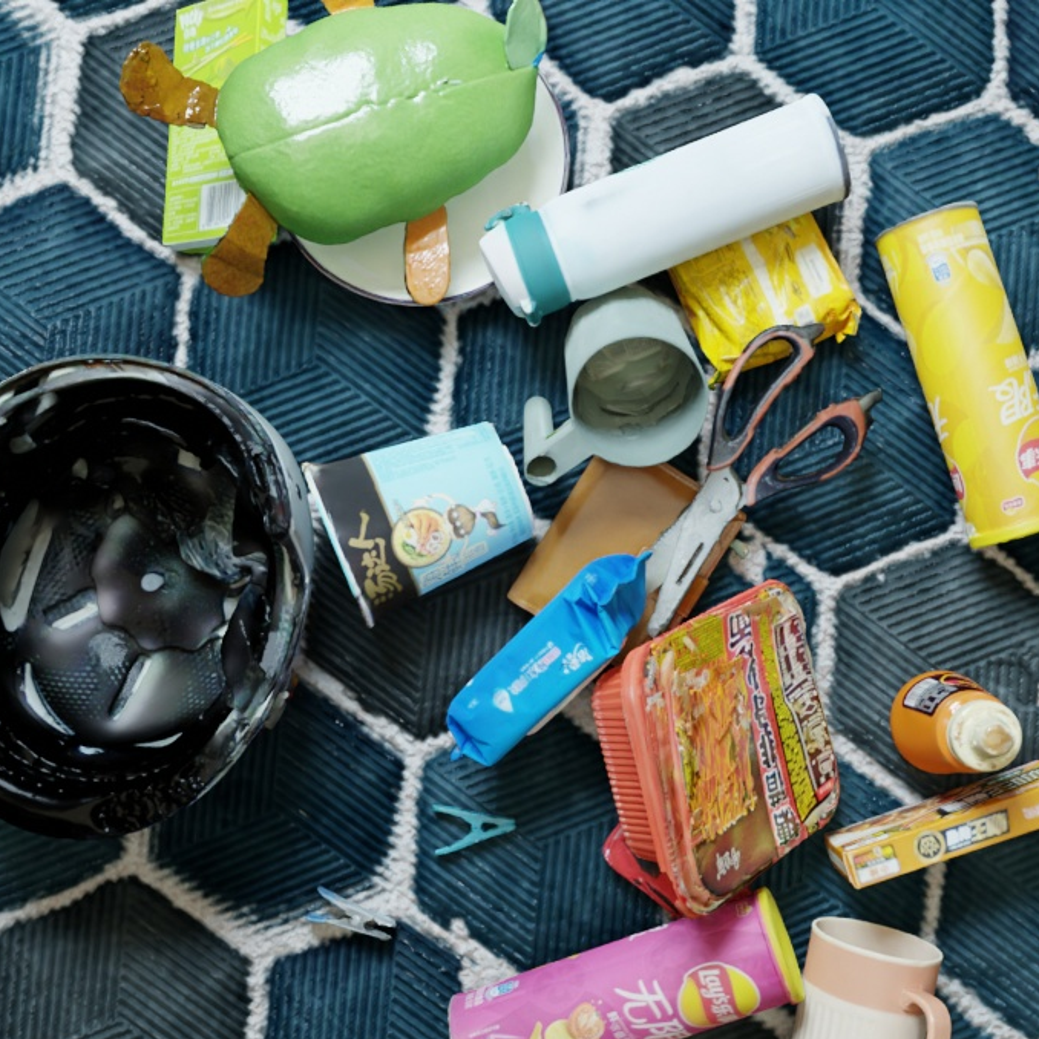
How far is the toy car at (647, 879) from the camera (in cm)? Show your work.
Edges: (610, 831), (688, 916)
Actual size ≈ 7.4 cm
Apparent size = √((688 − 610)² + (916 − 831)²) = 115 px
Focal length ≈ 1410 px
Depth = focal length × actual size ÷ apparent size = 1410 × 7.4 ÷ 115 = 90.7 cm
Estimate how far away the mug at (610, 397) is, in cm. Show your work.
Edges: (626, 286), (626, 466)
Actual size ≈ 11.2 cm
Apparent size = 466 − 286 = 180 px
Depth = focal length × actual size ÷ apparent size = 1410 × 11.2 ÷ 180 = 87.7 cm
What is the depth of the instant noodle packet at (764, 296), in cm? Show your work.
Edges: (691, 327), (841, 268)
Actual size ≈ 10.5 cm
Apparent size = √((841 − 691)² + (327 − 268)²) = 161 px
Depth = focal length × actual size ÷ apparent size = 1410 × 10.5 ÷ 161 = 92.0 cm
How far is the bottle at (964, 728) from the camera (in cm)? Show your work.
Edges: (889, 721), (1020, 722)
Actual size ≈ 8.0 cm
Apparent size = √((1020 − 889)² + (722 − 721)²) = 131 px
Depth = focal length × actual size ÷ apparent size = 1410 × 8.0 ÷ 131 = 86.1 cm
